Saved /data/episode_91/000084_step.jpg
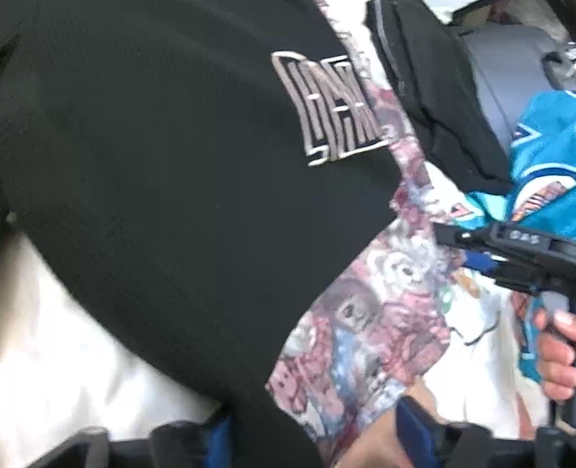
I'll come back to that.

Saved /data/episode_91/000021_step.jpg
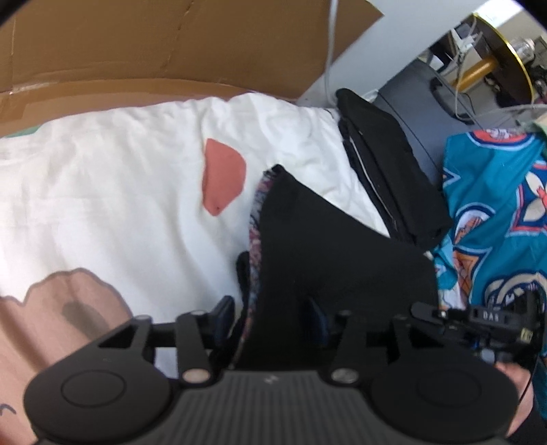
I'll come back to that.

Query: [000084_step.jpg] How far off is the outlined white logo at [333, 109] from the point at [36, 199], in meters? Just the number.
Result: 0.196
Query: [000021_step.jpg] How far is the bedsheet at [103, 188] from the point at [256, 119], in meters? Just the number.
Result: 0.185
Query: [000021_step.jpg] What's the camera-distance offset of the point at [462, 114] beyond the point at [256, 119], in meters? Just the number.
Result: 0.213
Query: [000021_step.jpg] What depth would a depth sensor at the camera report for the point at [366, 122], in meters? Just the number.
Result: 0.351
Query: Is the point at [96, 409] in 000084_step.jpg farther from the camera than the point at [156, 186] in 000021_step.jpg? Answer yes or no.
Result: no
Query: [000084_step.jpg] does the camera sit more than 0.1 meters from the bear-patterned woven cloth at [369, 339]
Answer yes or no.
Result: yes
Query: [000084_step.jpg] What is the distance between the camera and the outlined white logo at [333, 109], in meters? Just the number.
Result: 0.258
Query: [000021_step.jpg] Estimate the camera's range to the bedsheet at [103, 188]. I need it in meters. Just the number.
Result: 0.151
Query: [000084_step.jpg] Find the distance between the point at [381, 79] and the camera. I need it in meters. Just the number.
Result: 0.370
